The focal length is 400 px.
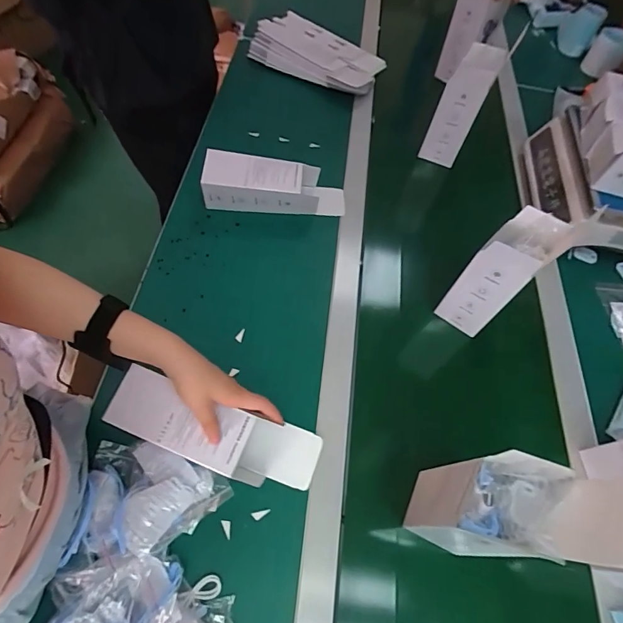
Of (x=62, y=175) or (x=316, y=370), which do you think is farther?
(x=62, y=175)

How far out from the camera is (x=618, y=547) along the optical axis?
0.942ft

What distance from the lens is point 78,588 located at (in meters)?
0.415

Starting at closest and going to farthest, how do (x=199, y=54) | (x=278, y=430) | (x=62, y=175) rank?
1. (x=278, y=430)
2. (x=199, y=54)
3. (x=62, y=175)

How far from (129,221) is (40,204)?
389 millimetres

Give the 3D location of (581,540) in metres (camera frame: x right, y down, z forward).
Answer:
(0.204, 0.174, 0.307)

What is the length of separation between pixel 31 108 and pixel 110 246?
661 millimetres

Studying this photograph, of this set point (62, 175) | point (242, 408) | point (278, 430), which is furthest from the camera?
point (62, 175)

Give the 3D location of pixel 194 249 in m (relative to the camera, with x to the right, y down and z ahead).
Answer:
(-0.192, -0.101, 0.650)

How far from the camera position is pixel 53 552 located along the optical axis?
37.9cm

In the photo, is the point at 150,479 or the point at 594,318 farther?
the point at 594,318

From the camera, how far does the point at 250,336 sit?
2.385 ft

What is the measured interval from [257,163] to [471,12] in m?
0.601

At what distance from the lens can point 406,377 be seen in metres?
0.765

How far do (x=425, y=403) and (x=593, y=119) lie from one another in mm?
557

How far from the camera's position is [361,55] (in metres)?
0.915

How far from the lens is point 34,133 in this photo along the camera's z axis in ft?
5.002

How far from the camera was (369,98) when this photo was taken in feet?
2.929

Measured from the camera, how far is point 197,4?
76.0cm

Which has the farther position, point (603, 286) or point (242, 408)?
point (603, 286)

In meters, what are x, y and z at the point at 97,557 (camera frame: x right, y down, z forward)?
(-0.230, 0.265, 0.421)

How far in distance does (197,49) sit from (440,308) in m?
0.674

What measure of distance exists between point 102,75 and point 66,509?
2.386 ft
